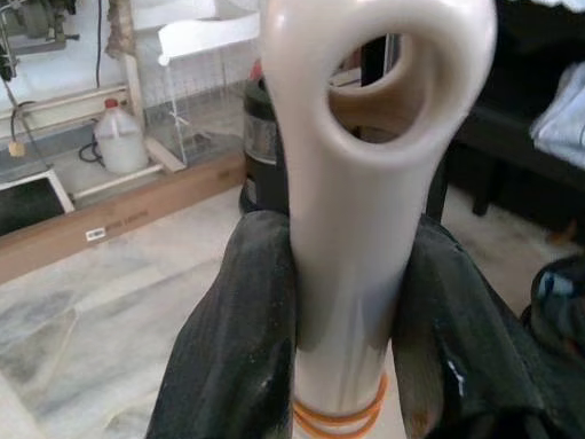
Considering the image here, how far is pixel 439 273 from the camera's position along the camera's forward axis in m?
0.073

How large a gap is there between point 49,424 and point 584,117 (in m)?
1.104

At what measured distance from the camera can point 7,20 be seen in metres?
1.240

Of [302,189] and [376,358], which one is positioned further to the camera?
[376,358]

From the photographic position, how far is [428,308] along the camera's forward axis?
2.73 inches

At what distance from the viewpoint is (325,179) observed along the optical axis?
65 mm

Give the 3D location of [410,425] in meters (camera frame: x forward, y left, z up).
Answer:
(0.072, -0.018, -0.032)

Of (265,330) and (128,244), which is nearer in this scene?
(265,330)

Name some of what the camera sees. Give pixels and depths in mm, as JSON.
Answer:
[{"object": "cream broom handle", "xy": [362, 220], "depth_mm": 67}]

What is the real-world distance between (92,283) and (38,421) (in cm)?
35.1

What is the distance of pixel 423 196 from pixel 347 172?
15 millimetres

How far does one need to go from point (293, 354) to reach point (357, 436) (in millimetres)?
58

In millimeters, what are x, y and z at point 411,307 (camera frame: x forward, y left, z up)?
(75, -19, -14)

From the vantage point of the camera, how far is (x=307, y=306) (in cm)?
8.3

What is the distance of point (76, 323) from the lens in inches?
42.44

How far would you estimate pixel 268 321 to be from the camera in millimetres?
63

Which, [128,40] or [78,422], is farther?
[128,40]

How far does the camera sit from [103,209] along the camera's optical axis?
127.9 centimetres
